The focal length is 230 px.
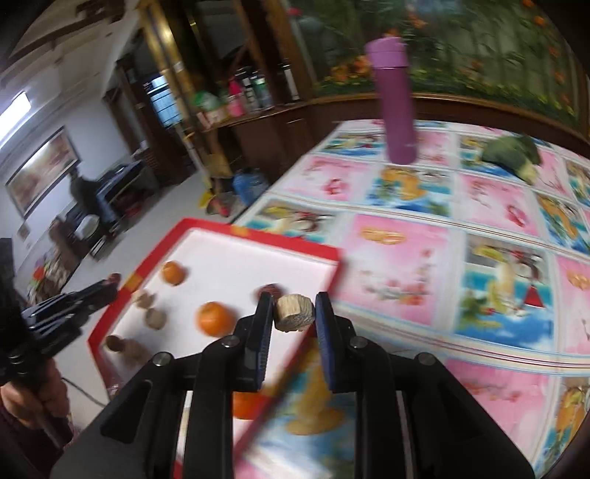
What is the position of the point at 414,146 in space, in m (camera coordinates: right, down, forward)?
(0.215, -0.170, 0.331)

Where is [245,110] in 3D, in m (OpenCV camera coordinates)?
(-0.364, -1.040, 1.537)

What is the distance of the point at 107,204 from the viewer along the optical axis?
2.478 metres

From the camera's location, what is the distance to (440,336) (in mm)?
150

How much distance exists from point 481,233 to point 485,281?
0.070 metres

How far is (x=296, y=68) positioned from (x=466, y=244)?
1.423 metres

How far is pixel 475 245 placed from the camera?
194 mm

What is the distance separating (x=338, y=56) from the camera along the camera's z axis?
0.980m

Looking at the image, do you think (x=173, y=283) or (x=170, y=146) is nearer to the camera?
(x=173, y=283)

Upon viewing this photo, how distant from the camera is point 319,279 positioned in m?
0.231

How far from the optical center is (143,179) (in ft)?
11.108

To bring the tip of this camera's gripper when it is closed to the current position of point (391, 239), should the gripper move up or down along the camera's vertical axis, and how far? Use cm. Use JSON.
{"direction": "up", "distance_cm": 4.1}

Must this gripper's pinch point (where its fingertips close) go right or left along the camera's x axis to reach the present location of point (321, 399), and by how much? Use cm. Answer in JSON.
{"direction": "right", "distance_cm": 2.2}

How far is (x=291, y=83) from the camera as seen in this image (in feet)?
4.221

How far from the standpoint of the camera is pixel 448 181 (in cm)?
28.7

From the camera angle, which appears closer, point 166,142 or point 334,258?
point 334,258

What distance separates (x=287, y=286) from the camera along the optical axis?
0.236 meters

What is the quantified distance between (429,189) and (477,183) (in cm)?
9.6

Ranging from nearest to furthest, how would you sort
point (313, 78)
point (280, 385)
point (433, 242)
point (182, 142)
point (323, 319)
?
point (323, 319), point (280, 385), point (433, 242), point (313, 78), point (182, 142)

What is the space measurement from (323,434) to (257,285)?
6.57 inches

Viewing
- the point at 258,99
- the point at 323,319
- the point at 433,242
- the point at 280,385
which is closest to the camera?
the point at 323,319

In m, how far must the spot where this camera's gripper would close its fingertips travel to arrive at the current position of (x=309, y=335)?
0.068

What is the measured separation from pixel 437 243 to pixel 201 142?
2.266 m

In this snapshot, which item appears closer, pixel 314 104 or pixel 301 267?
pixel 301 267

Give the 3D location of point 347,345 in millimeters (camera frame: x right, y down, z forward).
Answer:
(20, 38, 76)

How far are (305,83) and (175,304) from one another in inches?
56.75

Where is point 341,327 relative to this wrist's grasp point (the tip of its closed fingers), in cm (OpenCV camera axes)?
(2.0, -0.1, -3.9)
